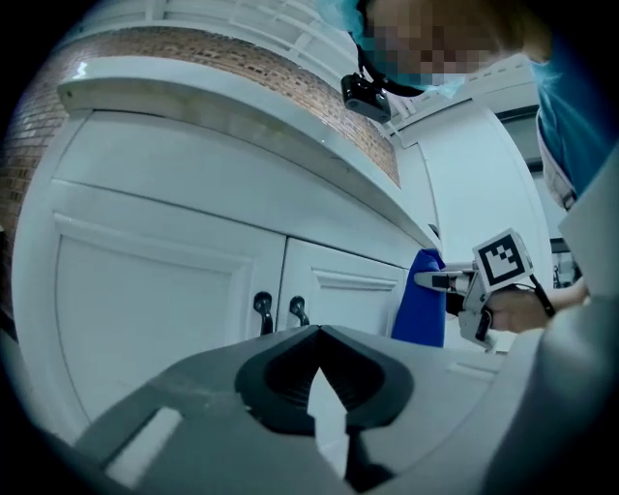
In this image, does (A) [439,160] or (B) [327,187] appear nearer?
(B) [327,187]

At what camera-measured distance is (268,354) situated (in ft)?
0.21

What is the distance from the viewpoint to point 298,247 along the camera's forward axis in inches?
6.38

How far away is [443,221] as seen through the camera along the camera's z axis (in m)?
1.11

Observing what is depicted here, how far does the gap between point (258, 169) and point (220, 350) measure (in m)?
0.16

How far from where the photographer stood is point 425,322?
21.8 centimetres

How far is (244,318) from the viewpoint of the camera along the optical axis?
0.422 feet

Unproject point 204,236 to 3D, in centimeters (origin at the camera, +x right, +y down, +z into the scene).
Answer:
(-9.7, -1.4, 11.0)

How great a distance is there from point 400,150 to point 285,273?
228.3cm

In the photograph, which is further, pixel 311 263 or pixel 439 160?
pixel 439 160

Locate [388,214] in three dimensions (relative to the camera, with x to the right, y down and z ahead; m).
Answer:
(0.137, -0.071, 0.253)

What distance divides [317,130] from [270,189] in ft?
0.27

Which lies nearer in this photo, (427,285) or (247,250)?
(247,250)

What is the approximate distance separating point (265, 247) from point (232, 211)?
47 mm

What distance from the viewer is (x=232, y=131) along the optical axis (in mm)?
116

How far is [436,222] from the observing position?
3.823 ft

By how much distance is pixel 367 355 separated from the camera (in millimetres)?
62

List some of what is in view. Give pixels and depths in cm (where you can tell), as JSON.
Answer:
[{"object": "doors", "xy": [164, 291]}, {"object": "cloth", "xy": [418, 312], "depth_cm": 23.3}]
